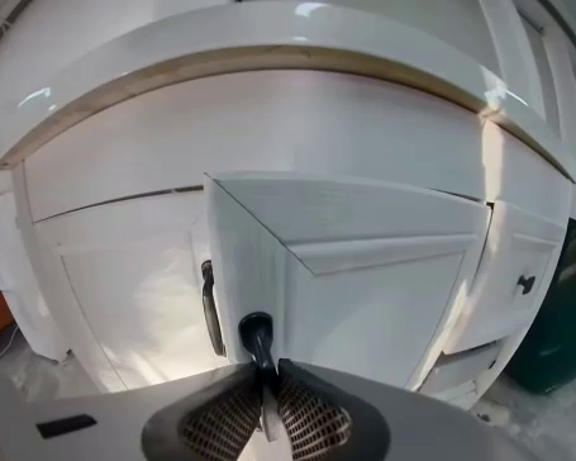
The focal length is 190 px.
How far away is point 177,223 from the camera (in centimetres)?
15.3

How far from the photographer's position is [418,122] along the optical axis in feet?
0.465

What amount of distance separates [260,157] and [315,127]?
4.8 centimetres

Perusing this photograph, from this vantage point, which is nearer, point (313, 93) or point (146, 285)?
point (313, 93)

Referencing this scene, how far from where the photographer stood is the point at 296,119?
139 millimetres

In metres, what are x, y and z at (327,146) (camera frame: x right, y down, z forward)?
(0.030, -0.065, 0.145)

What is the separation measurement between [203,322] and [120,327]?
12.8 centimetres

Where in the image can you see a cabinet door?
(375, 307)

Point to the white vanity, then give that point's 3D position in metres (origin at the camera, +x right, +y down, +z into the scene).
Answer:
[286, 104], at (0.000, -0.095, 0.136)

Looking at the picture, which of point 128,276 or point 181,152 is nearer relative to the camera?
point 181,152

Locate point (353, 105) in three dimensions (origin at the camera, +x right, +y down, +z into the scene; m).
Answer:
(0.051, -0.098, 0.138)

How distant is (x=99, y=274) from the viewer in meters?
0.157

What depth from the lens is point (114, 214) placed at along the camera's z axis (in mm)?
145

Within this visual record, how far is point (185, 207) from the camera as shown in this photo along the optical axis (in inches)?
5.91

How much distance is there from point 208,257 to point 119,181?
11.1 cm

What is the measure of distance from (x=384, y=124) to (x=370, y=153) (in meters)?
0.027

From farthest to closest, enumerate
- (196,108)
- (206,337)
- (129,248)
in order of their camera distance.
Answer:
1. (206,337)
2. (129,248)
3. (196,108)

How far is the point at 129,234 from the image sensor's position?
0.151m

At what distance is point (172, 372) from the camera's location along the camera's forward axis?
0.637ft
